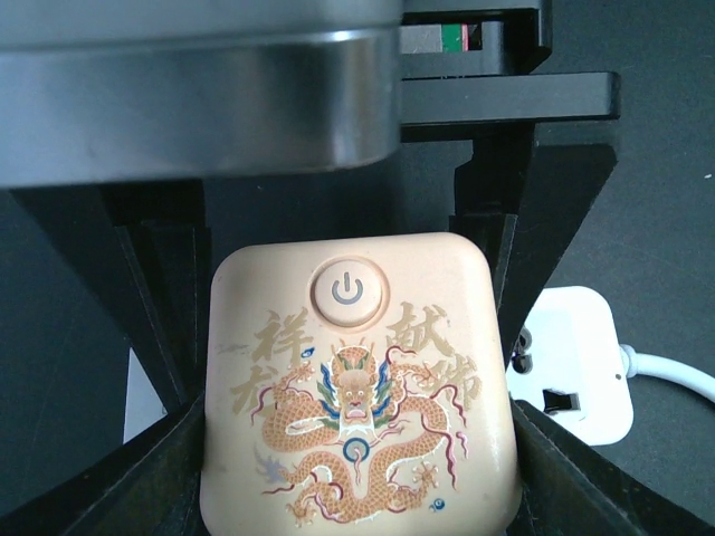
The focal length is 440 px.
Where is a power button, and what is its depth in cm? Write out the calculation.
Pixel: (349, 287)
Edge pixels: (314, 293), (381, 293)
Apparent size = 381 - 314 = 67 px
True size ~ 1.3 cm
Depth = focal length * true size / apparent size = 440 * 1.3 / 67 = 8.5 cm
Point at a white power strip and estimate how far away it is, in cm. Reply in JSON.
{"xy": [572, 379], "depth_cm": 13.5}
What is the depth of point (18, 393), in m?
0.175
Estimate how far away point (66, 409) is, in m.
0.172
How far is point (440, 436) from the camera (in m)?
0.078
